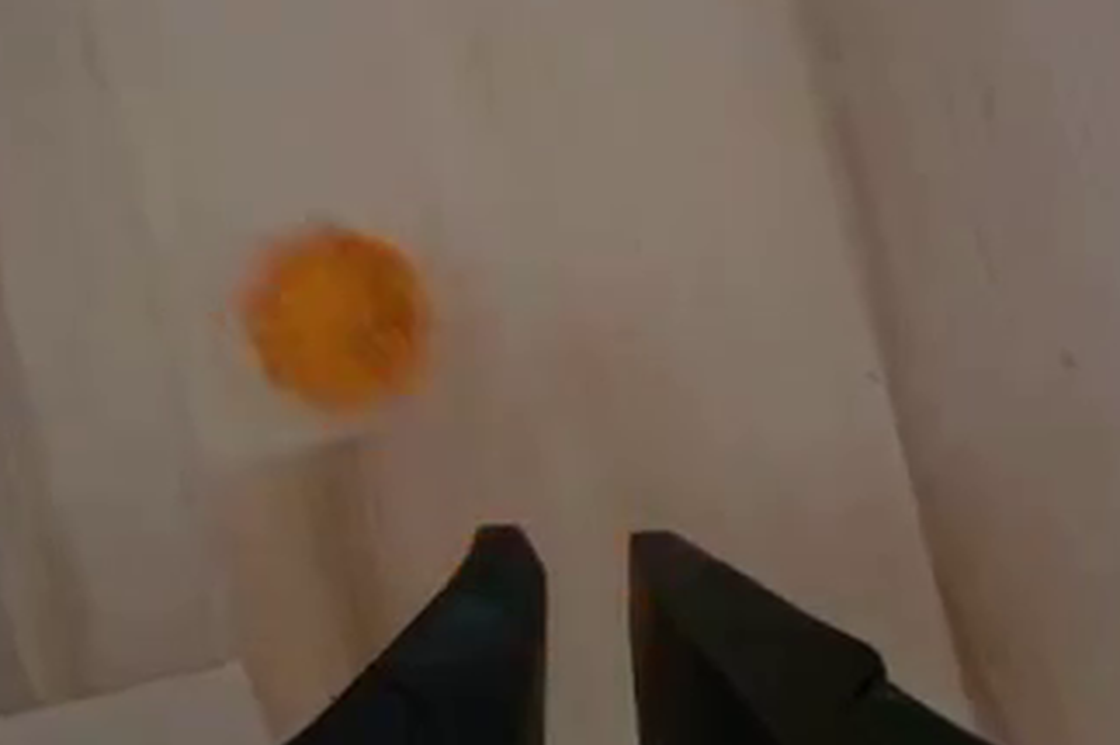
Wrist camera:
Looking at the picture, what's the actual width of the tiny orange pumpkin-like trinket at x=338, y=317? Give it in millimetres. For the tiny orange pumpkin-like trinket at x=338, y=317, the width is 25 mm.
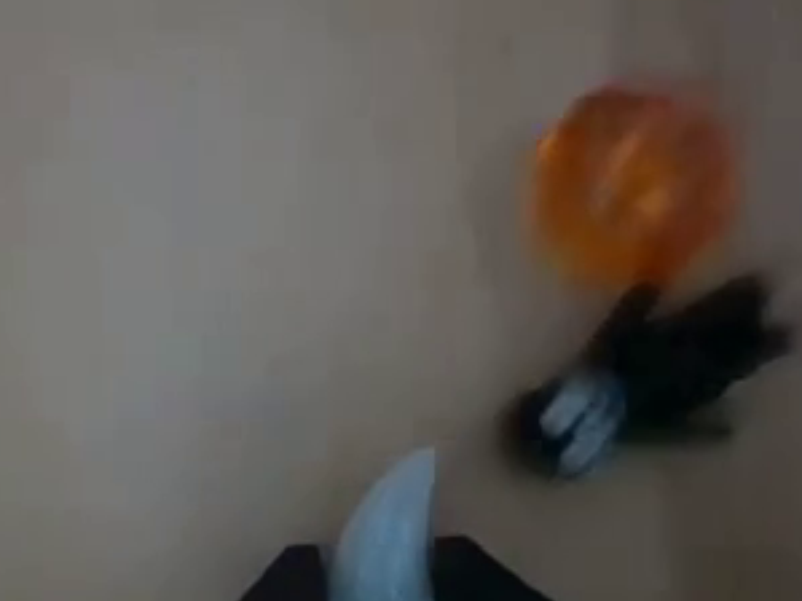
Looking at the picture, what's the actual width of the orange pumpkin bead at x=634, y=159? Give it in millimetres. For the orange pumpkin bead at x=634, y=159, the width is 22 mm.
